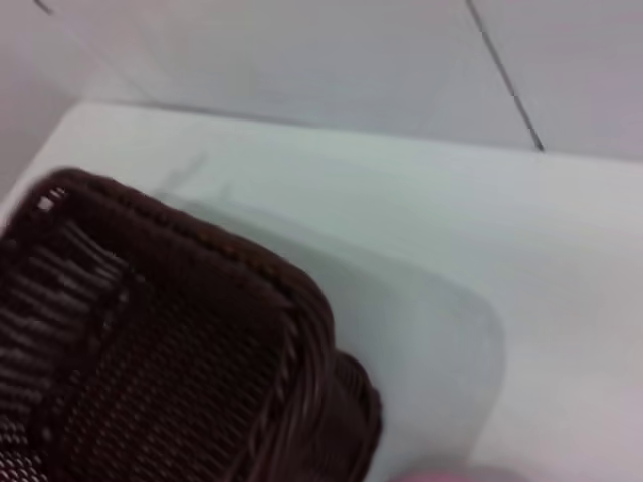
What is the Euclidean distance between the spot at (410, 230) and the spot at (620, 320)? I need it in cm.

12.1 centimeters.

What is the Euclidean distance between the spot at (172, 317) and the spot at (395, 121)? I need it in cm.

18.7 centimeters.

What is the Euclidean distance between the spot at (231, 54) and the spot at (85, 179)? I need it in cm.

12.2 centimeters.

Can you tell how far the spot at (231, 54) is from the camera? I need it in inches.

15.6 inches.

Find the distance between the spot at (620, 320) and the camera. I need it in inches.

10.0 inches.

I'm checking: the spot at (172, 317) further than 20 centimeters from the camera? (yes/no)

Yes.

